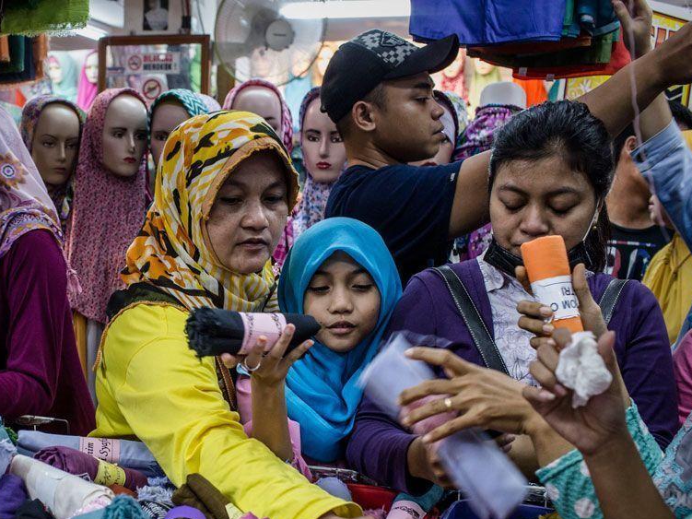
### depth from camera for the black cap with pattern near x=378, y=66
I need it in cm. Digits only.
224

### How long is the black cap with pattern near x=378, y=66 please? I need it in cm. Digits only.
28

